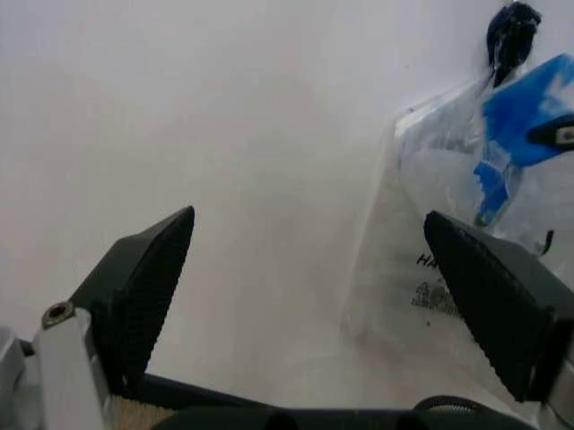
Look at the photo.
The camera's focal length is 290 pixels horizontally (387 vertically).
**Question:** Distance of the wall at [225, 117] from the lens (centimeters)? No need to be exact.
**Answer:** 45cm.

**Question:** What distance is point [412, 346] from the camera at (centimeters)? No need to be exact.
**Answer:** 53cm.

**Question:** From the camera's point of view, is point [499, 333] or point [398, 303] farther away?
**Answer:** Point [398, 303].

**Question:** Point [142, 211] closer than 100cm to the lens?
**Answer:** Yes.

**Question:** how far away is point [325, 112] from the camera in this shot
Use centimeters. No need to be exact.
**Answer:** 44cm.

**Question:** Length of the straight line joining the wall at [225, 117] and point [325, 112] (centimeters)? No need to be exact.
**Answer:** 15cm.

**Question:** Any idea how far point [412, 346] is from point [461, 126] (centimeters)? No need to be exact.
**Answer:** 30cm.

